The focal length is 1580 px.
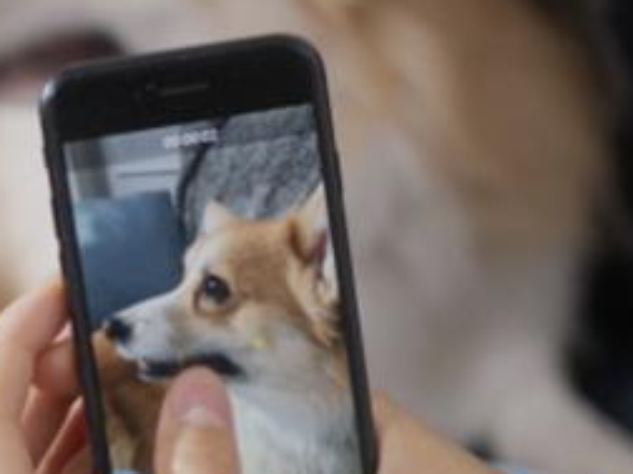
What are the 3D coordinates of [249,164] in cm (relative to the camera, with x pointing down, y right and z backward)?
(-2, -2, -53)

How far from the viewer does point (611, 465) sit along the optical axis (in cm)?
110

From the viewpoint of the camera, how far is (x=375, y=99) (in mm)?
1097

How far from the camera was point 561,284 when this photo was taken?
3.92 ft

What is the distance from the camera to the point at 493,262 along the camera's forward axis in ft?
3.92

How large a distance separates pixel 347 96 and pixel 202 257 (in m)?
0.57

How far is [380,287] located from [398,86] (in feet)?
0.49

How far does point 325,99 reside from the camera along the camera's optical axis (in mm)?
535

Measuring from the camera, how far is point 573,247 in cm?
119

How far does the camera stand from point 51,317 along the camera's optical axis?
1.77 ft

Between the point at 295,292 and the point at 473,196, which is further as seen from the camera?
the point at 473,196

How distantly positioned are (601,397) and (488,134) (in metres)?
0.22

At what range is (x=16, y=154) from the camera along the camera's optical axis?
1.22 meters

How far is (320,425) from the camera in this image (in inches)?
21.6

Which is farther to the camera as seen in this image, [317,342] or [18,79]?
[18,79]

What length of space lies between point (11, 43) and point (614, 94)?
1.40ft

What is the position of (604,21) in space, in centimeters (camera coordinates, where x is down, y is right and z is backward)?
(-15, 19, -110)

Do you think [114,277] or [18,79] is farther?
[18,79]

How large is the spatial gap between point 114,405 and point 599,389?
74 centimetres

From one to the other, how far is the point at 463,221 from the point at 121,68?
671 mm

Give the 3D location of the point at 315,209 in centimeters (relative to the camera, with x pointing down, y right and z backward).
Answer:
(-1, 0, -54)
